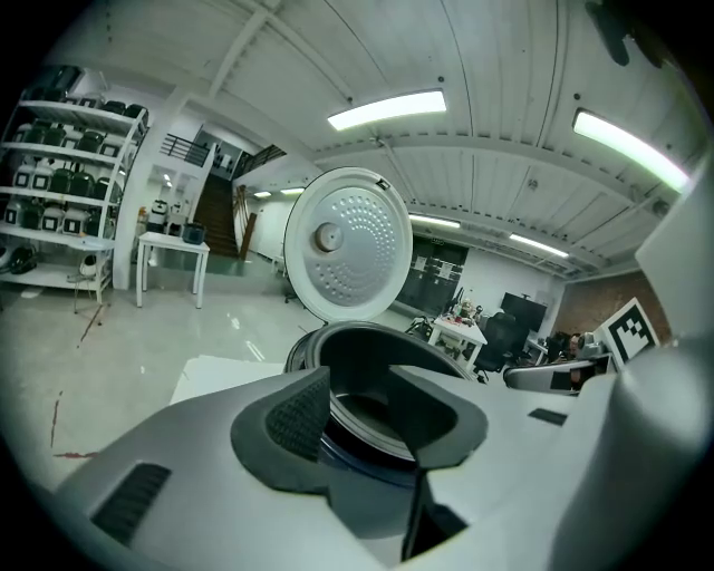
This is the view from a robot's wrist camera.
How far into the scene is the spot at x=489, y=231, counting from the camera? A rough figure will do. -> The spot at x=489, y=231 sits about 324 cm away.
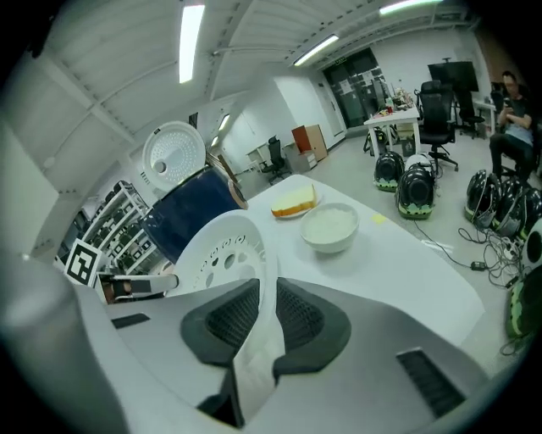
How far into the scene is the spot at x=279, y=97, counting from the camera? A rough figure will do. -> The spot at x=279, y=97 sits about 244 cm away.
